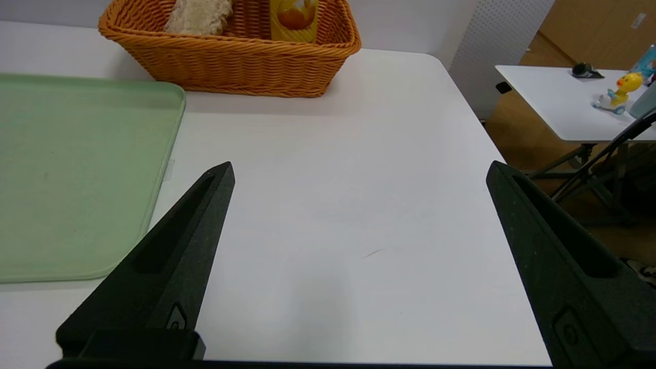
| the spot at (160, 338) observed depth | 5.9 centimeters. |
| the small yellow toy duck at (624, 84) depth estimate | 102.3 centimeters. |
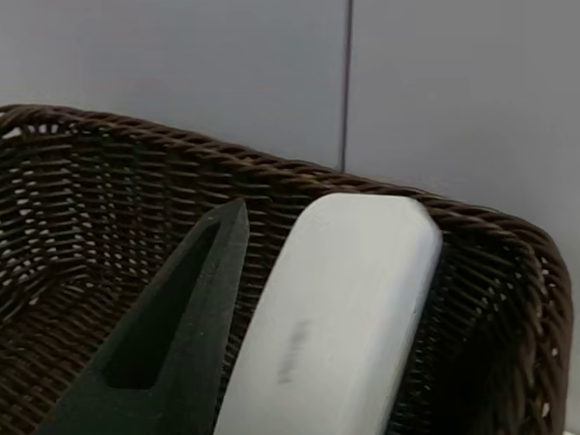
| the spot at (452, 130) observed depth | 23.9 centimeters. |
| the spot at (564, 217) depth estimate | 22.9 centimeters. |
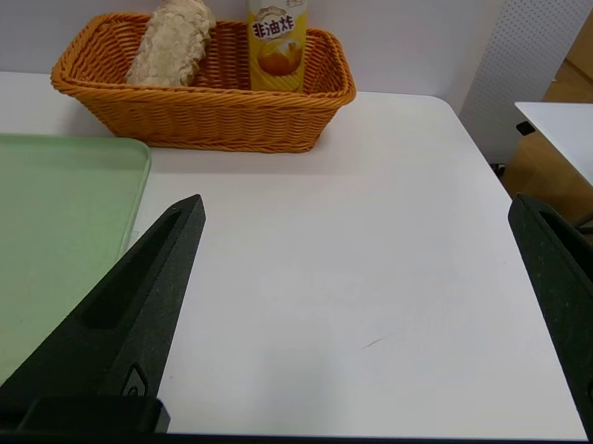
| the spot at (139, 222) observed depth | 38.0 centimeters. |
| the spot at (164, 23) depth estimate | 46.5 centimeters. |
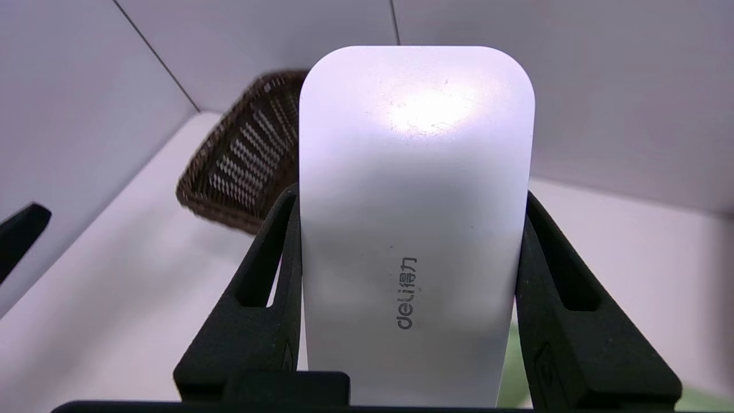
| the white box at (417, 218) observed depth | 10.9 centimeters. |
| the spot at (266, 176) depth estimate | 48.8 centimeters. |
